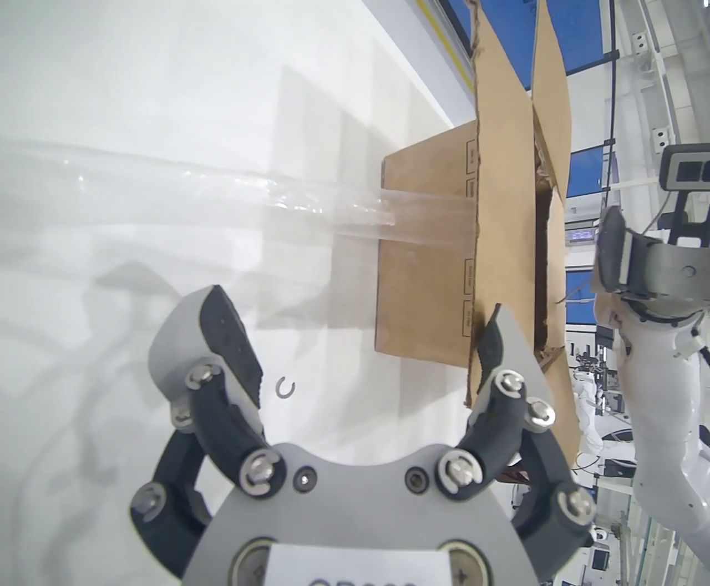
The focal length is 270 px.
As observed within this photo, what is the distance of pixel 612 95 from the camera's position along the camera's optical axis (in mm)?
2281

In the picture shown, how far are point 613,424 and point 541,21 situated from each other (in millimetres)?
2070

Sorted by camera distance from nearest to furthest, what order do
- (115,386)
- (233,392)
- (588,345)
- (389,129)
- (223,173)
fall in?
(233,392), (115,386), (223,173), (389,129), (588,345)

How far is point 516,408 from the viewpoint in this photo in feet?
0.240

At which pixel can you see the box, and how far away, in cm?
[420, 267], 27.4 cm

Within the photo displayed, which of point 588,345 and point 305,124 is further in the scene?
point 588,345

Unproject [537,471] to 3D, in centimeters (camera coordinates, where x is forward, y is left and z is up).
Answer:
(6.9, -4.8, -4.9)

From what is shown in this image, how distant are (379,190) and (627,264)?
23.4 centimetres

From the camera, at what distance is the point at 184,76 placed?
0.166 meters

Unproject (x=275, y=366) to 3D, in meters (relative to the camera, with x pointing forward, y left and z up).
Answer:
(0.219, 0.072, -0.061)

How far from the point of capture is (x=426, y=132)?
1.331ft

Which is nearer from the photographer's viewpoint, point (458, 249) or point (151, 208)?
point (151, 208)

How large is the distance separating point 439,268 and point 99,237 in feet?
0.827

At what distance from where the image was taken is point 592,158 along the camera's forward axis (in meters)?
3.216

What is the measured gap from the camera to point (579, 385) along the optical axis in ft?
5.023

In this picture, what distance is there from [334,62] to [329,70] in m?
0.015

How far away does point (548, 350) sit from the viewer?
343 millimetres

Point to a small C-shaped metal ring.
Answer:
(284, 388)

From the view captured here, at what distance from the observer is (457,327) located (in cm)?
24.5
